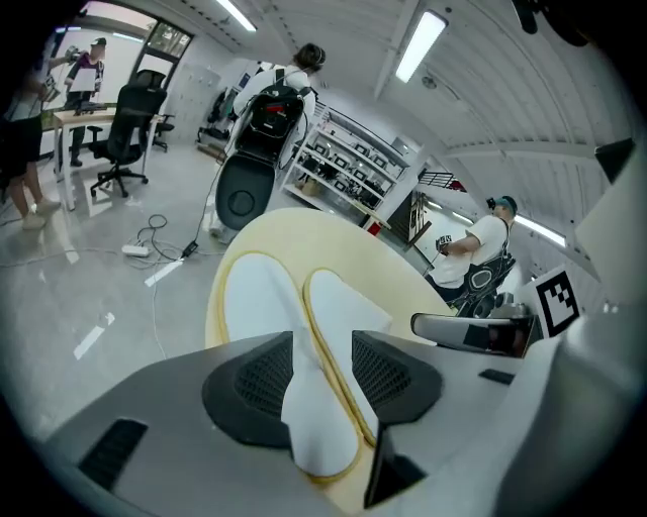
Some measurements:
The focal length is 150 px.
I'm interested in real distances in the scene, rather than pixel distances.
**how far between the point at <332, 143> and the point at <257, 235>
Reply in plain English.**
Roughly 3.27 m in a straight line.

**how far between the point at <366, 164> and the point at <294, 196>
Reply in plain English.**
Roughly 1.65 m in a straight line.

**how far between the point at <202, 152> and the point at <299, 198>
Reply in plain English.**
Roughly 2.66 m in a straight line.

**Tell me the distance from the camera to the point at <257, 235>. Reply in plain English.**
0.29 m or so.

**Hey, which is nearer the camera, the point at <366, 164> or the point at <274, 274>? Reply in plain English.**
The closer one is the point at <274, 274>.

